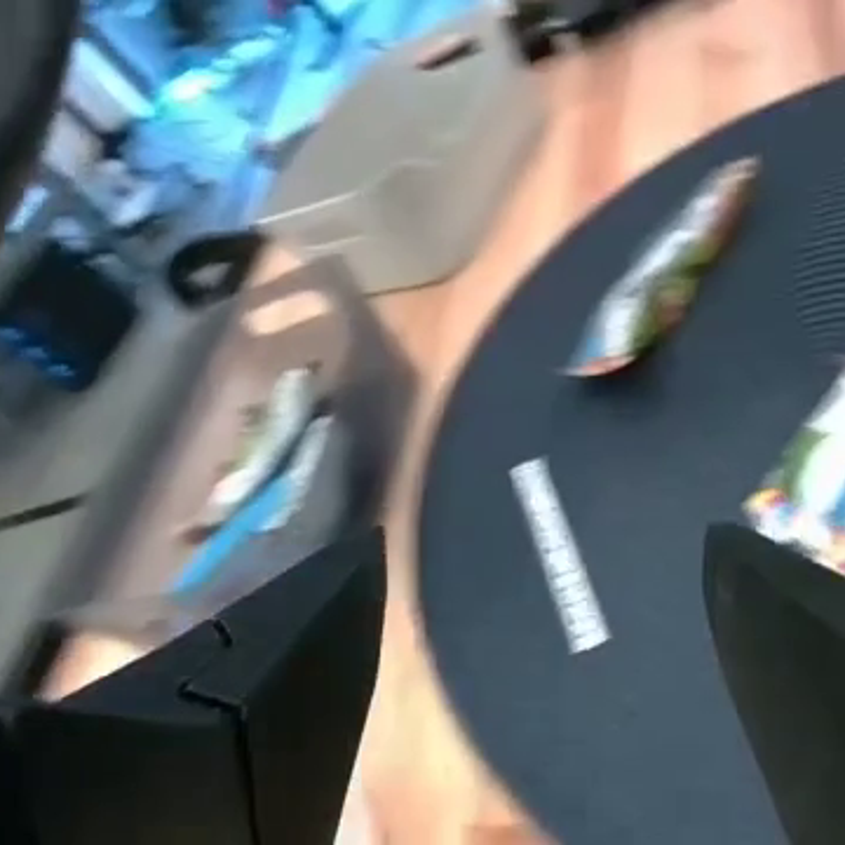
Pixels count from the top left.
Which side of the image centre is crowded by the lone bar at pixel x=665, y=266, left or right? Right.
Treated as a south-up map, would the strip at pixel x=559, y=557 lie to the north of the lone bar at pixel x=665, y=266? Yes.
